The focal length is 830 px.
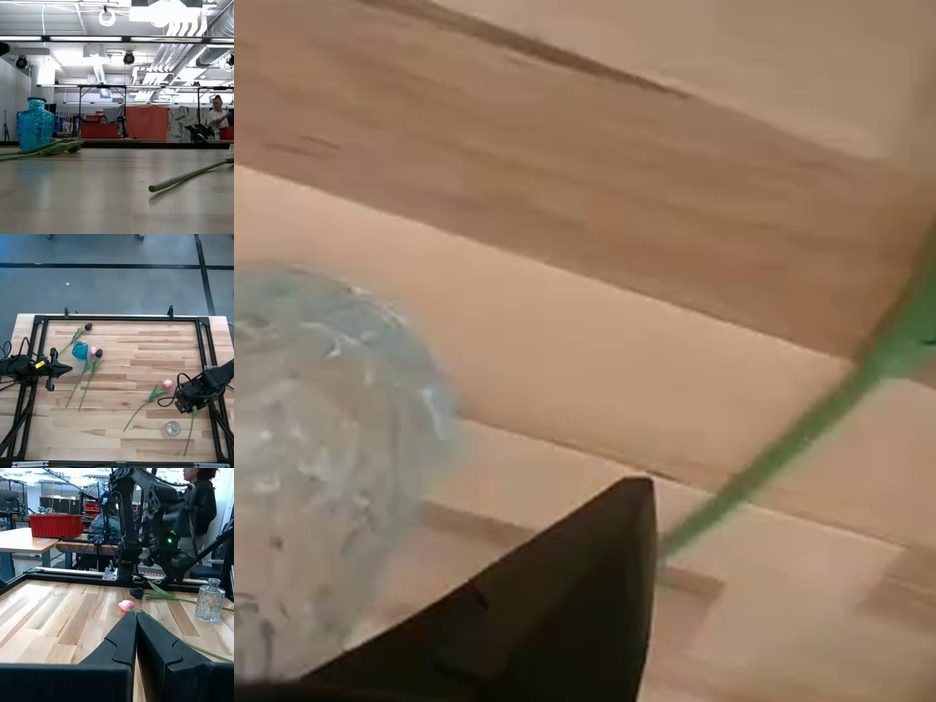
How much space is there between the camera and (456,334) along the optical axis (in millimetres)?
198

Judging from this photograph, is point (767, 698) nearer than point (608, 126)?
No

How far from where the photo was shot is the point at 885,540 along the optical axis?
21.2 centimetres

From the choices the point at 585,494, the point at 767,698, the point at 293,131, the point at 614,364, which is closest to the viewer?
the point at 293,131

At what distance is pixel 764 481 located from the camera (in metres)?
0.207

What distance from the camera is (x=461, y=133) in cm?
16.3

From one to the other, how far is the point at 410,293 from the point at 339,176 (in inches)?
1.14

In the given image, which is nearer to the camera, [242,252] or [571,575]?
[571,575]

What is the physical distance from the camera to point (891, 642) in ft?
0.796

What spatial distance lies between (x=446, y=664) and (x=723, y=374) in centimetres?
13.1

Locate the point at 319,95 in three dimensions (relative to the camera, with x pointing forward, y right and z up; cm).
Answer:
(16.5, -4.7, 4.7)

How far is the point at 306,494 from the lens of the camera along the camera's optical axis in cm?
16.3

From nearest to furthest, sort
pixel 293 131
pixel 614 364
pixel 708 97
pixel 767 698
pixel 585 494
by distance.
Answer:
1. pixel 708 97
2. pixel 293 131
3. pixel 614 364
4. pixel 585 494
5. pixel 767 698

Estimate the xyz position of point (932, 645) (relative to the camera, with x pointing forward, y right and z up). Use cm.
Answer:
(23.9, 10.7, -9.1)

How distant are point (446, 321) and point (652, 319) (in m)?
0.047

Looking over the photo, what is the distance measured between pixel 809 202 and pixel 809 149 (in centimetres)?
1.1

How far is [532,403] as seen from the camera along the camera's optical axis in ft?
0.681

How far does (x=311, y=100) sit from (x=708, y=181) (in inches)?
2.92

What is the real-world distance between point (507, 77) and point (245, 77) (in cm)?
4.9

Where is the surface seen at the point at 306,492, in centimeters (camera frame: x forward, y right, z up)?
(16.3, -4.9, -2.6)

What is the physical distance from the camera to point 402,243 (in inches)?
7.24

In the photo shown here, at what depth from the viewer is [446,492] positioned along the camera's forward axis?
0.236 metres

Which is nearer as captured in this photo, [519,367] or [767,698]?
[519,367]
